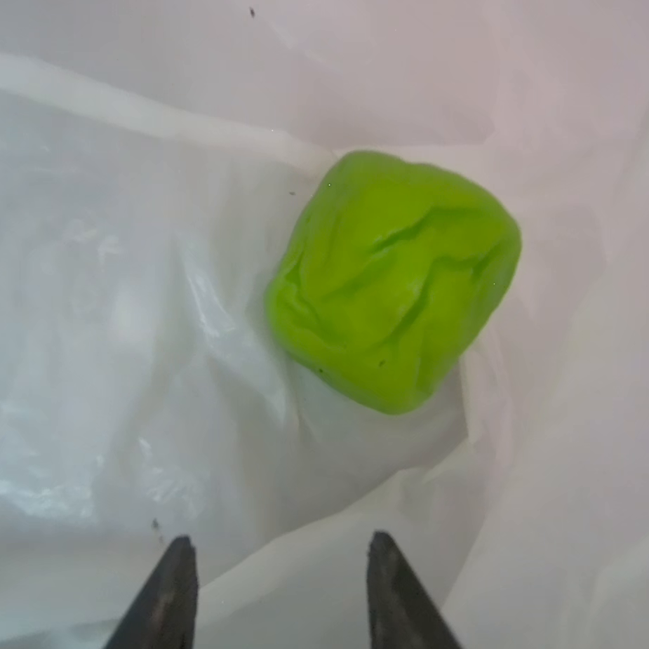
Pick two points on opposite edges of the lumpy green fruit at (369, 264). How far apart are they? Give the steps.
Physical size ~ 6.4 cm
Edges: (298, 221), (479, 331)
Size in pixels = sqrt((479 - 298)**2 + (331 - 221)**2) = 212 px
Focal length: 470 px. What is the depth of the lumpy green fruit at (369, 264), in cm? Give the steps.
Depth = focal length * physical size / size in pixels = 470 * 6.4 / 212 = 14.2 cm
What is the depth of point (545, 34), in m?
0.291
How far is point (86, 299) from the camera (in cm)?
15.6
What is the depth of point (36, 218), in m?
0.156
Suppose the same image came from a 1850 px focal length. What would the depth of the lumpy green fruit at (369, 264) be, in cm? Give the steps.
Depth = focal length * physical size / size in pixels = 1850 * 6.4 / 212 = 55.8 cm
